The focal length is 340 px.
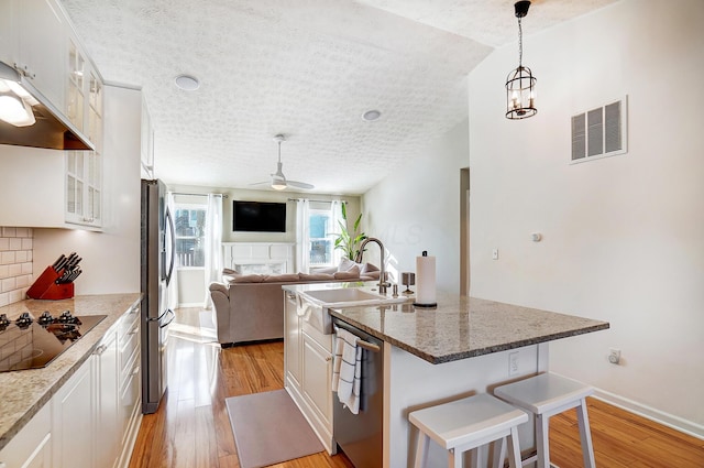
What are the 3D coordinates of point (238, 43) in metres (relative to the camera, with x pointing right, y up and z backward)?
(-1.03, 1.72, -3.11)

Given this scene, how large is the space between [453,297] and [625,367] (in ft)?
5.01

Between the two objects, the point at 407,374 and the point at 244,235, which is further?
the point at 244,235

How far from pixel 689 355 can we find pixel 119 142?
4097 millimetres

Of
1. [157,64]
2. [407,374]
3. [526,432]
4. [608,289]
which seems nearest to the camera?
[407,374]

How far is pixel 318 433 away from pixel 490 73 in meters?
3.78

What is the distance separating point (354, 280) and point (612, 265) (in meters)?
2.96

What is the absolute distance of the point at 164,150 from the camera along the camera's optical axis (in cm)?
502

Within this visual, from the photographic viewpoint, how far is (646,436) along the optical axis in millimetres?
2236

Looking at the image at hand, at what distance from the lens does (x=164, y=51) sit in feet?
10.1

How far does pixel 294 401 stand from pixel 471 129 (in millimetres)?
3355

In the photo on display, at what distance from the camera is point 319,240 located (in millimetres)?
7949

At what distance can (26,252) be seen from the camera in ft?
6.91

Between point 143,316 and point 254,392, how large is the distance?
1097 millimetres

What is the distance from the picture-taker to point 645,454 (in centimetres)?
206

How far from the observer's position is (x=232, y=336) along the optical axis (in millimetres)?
4121

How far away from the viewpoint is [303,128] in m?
4.78

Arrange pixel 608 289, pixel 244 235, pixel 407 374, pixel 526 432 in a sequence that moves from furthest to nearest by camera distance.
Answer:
pixel 244 235 → pixel 608 289 → pixel 526 432 → pixel 407 374

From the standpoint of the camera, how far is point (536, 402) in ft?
4.75

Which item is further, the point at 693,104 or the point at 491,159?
the point at 491,159

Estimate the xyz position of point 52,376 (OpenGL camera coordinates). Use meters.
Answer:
(-0.88, -0.42, -1.01)

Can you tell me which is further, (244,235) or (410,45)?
(244,235)

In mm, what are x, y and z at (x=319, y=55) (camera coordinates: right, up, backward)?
(-320, 1757, -3398)
